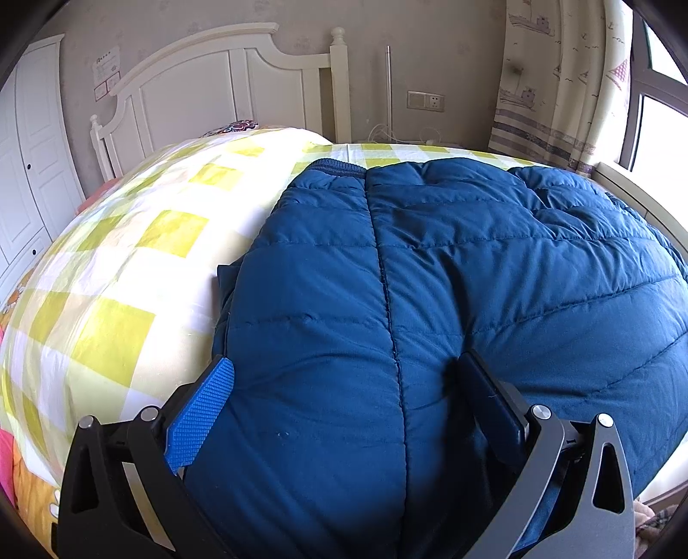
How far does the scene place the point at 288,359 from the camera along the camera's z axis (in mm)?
103

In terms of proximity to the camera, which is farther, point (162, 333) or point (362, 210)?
point (362, 210)

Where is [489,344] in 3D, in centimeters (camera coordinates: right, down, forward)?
(6.6, 2.6, 10.6)

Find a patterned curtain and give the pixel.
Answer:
(555, 86)

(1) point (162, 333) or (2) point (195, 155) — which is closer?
(1) point (162, 333)

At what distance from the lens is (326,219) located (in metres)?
0.16

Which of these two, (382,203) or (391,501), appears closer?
(391,501)

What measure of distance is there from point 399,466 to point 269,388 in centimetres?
5.9

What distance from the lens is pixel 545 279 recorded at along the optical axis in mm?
114

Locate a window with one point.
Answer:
(658, 108)

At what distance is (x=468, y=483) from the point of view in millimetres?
71

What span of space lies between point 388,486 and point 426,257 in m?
0.11

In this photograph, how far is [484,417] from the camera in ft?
0.26

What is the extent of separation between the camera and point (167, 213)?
19.7 centimetres

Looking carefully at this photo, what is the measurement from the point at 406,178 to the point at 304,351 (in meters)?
0.17

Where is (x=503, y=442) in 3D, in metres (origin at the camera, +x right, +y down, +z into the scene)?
(0.051, 0.051, 0.063)

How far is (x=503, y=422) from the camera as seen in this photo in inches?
2.64

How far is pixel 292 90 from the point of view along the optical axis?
89.7 centimetres

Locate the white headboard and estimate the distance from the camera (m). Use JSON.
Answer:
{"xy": [224, 86], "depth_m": 0.845}

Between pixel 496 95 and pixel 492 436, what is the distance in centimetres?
140.8
